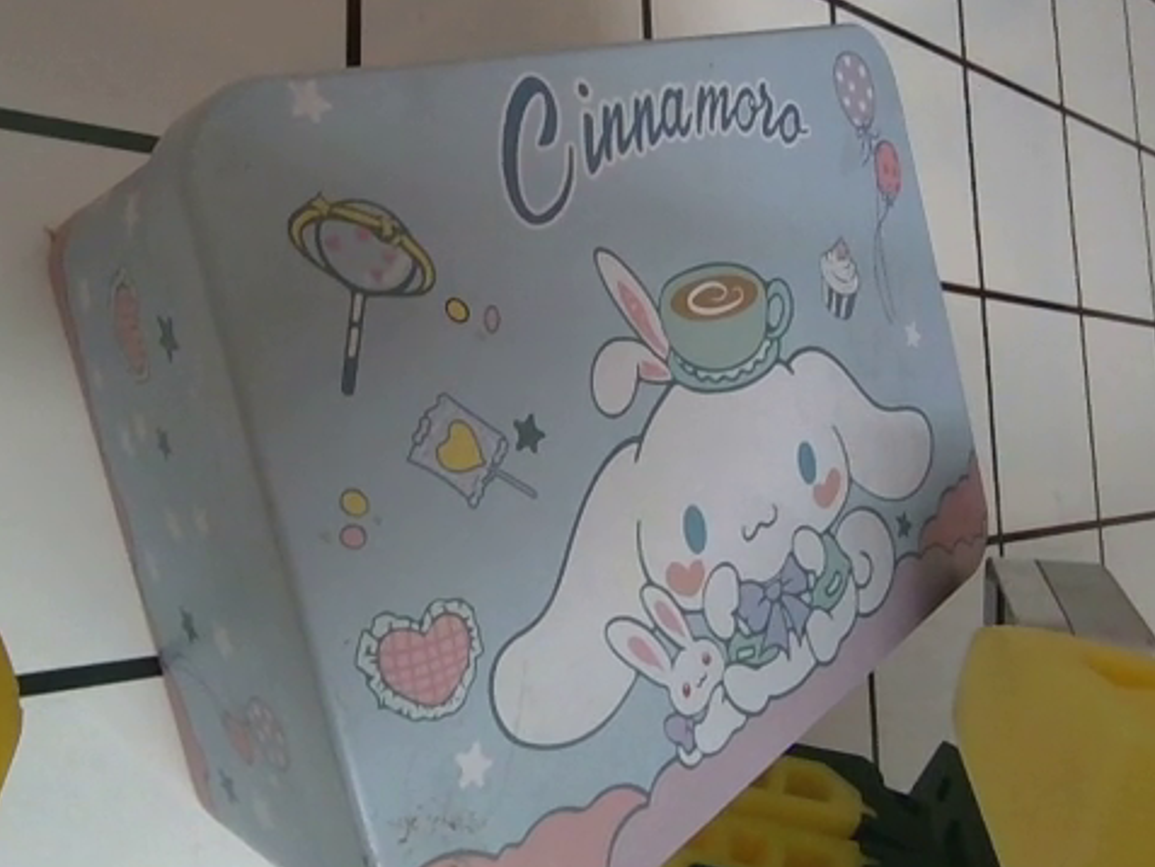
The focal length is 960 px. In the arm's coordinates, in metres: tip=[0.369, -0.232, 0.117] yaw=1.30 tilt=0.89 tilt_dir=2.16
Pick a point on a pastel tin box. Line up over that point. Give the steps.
Pastel tin box: pixel (521, 388)
Going straight down, the gripper lands at: (318, 631)
Error right in the picture ≈ 0.031 m
Error up in the picture ≈ 0.033 m
Picture right, in the arm's axes = (cos(yaw), sin(yaw)) = (cos(1.30), sin(1.30)) = (0.267, 0.964)
Picture up, in the arm's axes = (-sin(yaw), cos(yaw)) = (-0.964, 0.267)
Move = error right × picture right + error up × picture up = 0.031 × (0.267, 0.964) + 0.033 × (-0.964, 0.267) = (-0.024, 0.039) m
New position = tip + move = (0.369, -0.232) + (-0.024, 0.039) = (0.345, -0.193) m
Length of the move = √((-0.024)² + 0.039²) = 0.046 m
Already lined up (within 0.02 m)? 0.046 ≥ 0.02, so no
